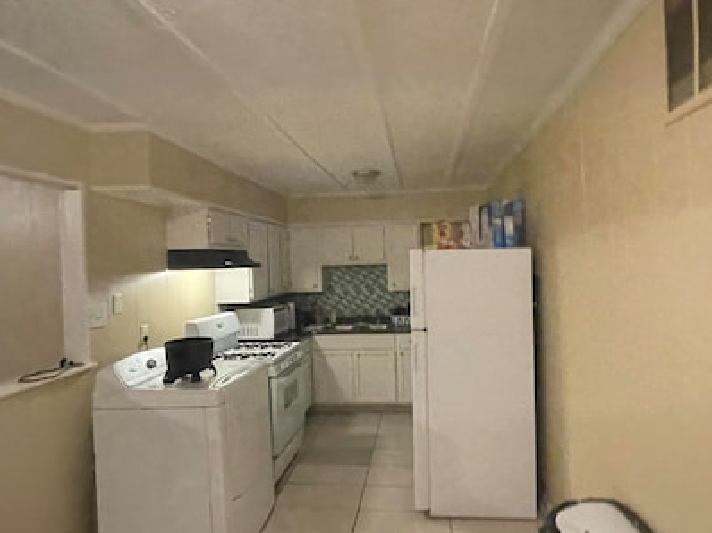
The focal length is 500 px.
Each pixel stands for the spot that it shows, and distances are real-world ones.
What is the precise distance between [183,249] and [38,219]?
3.27 ft

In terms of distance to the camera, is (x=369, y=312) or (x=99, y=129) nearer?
(x=99, y=129)

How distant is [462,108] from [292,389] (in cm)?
256

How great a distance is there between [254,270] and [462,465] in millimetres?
2479

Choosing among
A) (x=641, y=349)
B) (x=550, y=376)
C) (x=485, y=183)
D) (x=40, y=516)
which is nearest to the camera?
(x=641, y=349)

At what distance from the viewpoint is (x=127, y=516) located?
2.58 m

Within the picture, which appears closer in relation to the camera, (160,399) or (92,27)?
(92,27)

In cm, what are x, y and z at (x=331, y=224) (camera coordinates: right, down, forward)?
(-25, -46, 557)

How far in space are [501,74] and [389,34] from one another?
24.9 inches

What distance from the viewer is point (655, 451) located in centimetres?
149

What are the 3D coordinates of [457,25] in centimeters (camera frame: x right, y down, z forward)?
(34, -79, 165)

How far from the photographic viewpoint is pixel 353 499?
3290 millimetres

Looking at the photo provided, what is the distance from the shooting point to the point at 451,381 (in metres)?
2.96

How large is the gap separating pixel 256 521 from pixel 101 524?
2.58ft

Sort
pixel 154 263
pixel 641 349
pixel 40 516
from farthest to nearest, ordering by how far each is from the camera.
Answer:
pixel 154 263, pixel 40 516, pixel 641 349

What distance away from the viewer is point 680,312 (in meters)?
1.31

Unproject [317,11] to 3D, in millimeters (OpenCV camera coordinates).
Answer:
(-111, -769, 1541)

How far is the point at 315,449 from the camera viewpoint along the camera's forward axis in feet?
13.9

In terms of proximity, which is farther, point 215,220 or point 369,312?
point 369,312

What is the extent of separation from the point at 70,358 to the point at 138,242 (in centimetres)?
83

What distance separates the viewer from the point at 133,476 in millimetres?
2577

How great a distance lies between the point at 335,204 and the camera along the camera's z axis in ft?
18.3

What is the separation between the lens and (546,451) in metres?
2.99
